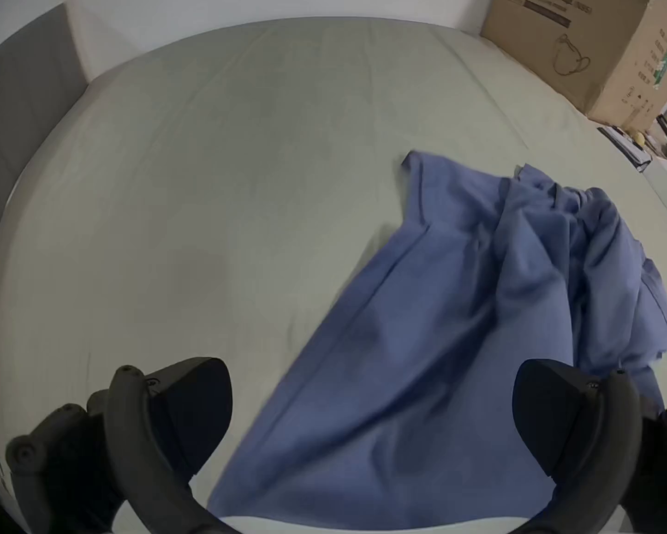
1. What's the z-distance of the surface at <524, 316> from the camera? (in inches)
Its depth is about 5.5in.
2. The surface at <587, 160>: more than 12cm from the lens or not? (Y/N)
Y.
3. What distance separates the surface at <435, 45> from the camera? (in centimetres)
45.1cm.
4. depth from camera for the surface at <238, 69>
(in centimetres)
35.6cm from the camera.
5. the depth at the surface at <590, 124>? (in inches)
Around 13.9in.
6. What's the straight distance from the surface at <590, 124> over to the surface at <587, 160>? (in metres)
They're about 0.262m apart.
